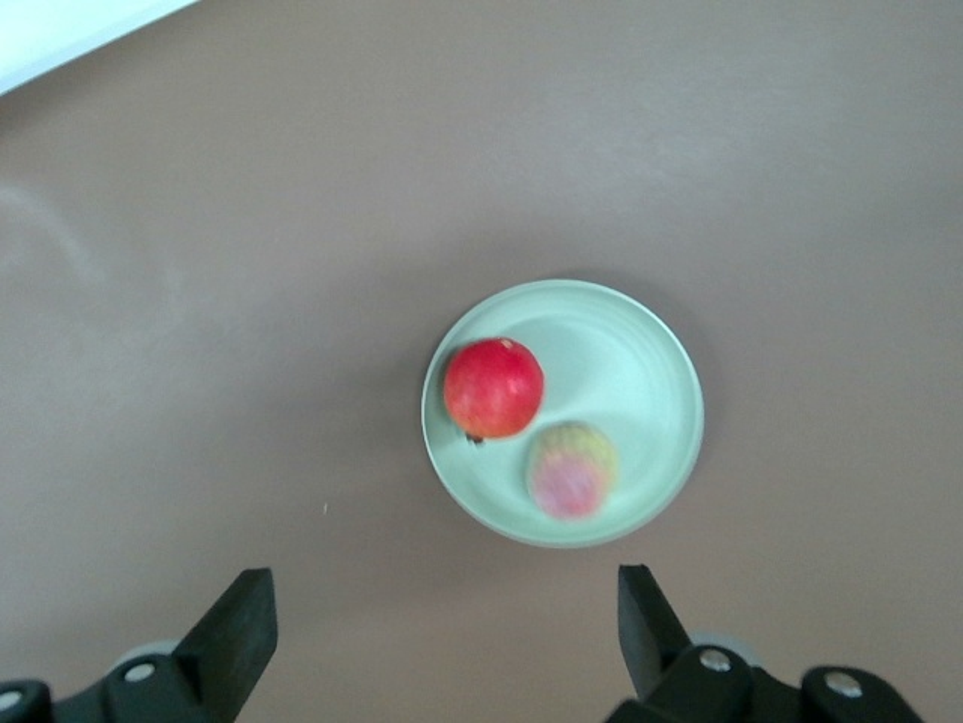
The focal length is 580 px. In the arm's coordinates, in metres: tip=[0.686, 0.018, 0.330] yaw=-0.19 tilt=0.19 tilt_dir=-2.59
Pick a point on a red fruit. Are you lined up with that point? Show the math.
Red fruit: pixel (492, 377)
Going straight down, the gripper lands at: (518, 354)
Offset right in the image ≈ -0.018 m
Offset up in the image ≈ -0.015 m
Image right, in the arm's axes = (cos(yaw), sin(yaw)) = (cos(-0.19), sin(-0.19)) = (0.982, -0.189)
Image up, in the arm's axes = (-sin(yaw), cos(yaw)) = (0.189, 0.982)
Move = offset right * image right + offset up * image up = -0.018 * (0.982, -0.189) + (-0.015) * (0.189, 0.982) = (-0.021, -0.011) m
New position = tip + move = (0.686, 0.018) + (-0.021, -0.011) = (0.665, 0.007) m
Length of the move = sqrt((-0.021)^2 + (-0.011)^2) = 0.024 m
Lined up (within 0.02 m)? 0.024 >= 0.02, so no
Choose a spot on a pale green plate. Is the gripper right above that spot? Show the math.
Pale green plate: pixel (620, 375)
Going straight down, the gripper lands at: (518, 354)
Offset right in the image ≈ 0.081 m
Offset up in the image ≈ -0.028 m
Image right, in the arm's axes = (cos(yaw), sin(yaw)) = (cos(-0.19), sin(-0.19)) = (0.982, -0.189)
Image up, in the arm's axes = (-sin(yaw), cos(yaw)) = (0.189, 0.982)
Move = offset right * image right + offset up * image up = 0.081 * (0.982, -0.189) + (-0.028) * (0.189, 0.982) = (0.074, -0.043) m
New position = tip + move = (0.686, 0.018) + (0.074, -0.043) = (0.760, -0.025) m
Length of the move = sqrt(0.074^2 + (-0.043)^2) = 0.086 m
Lined up (within 0.02 m)? 0.086 >= 0.02, so no
